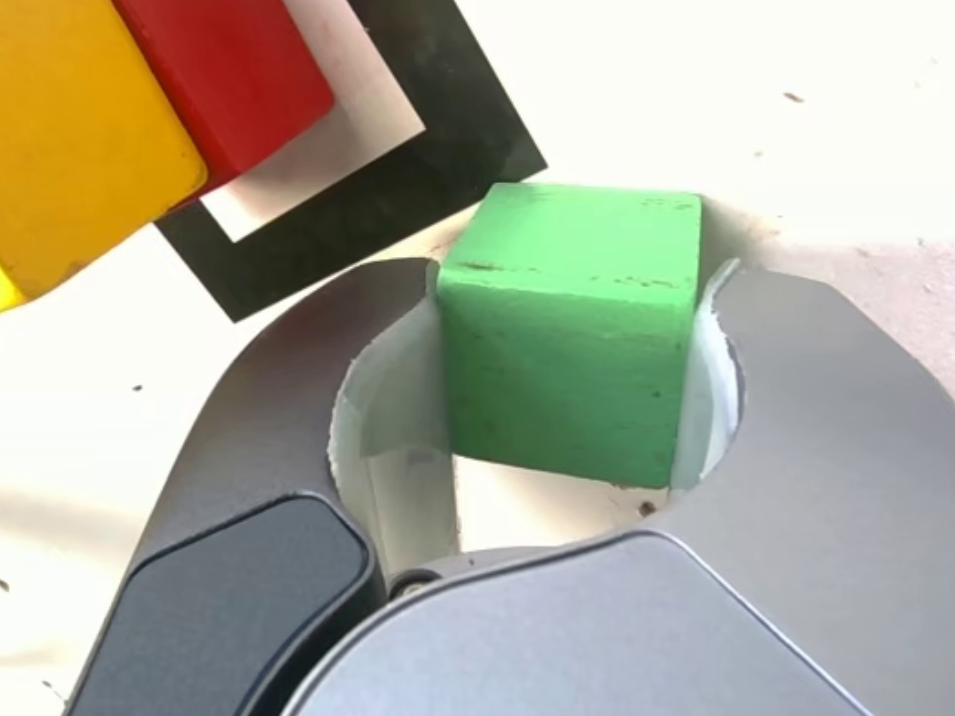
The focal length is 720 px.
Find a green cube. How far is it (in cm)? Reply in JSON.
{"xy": [572, 335], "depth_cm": 10.9}
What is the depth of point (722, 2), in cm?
11.6
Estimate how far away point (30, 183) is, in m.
0.088
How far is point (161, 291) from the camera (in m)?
0.195
